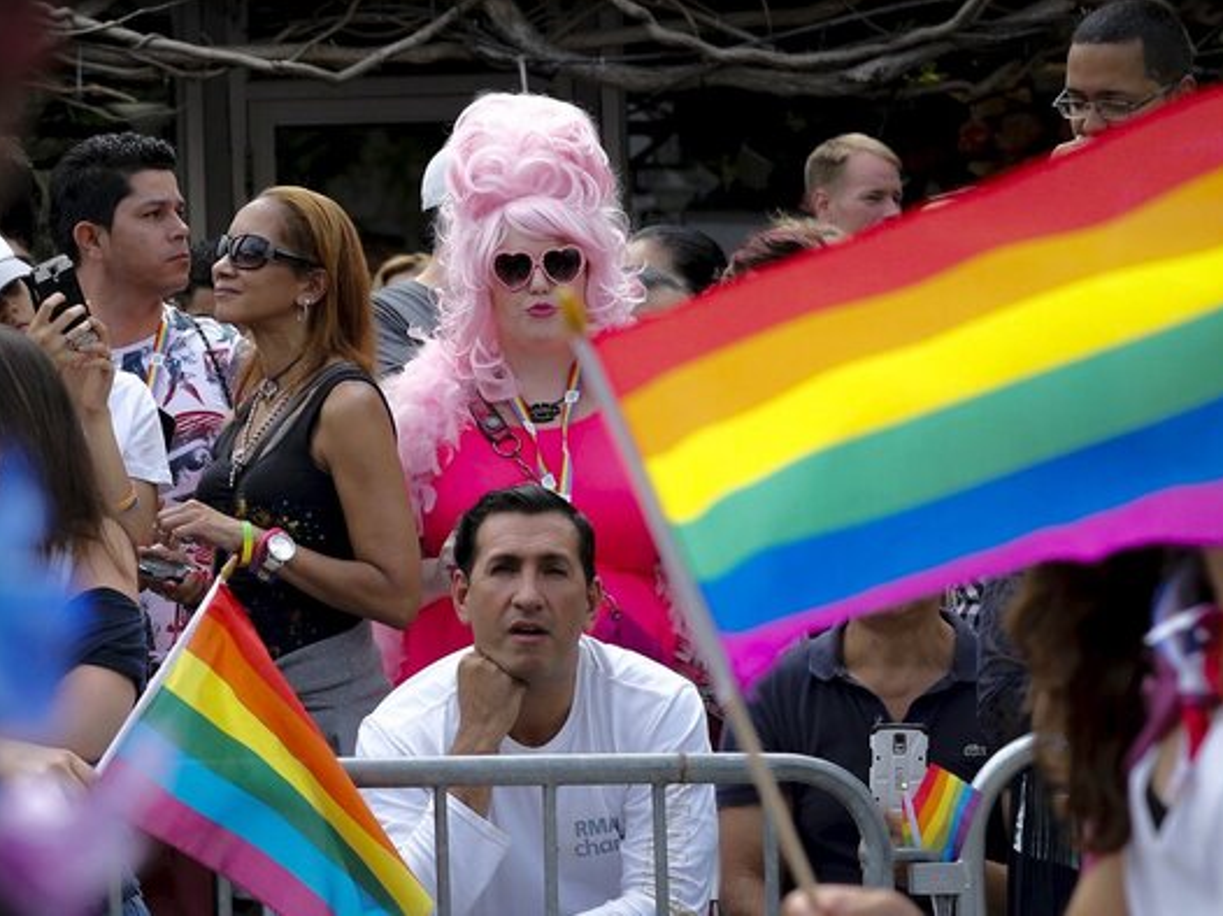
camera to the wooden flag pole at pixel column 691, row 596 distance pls 4.10 m
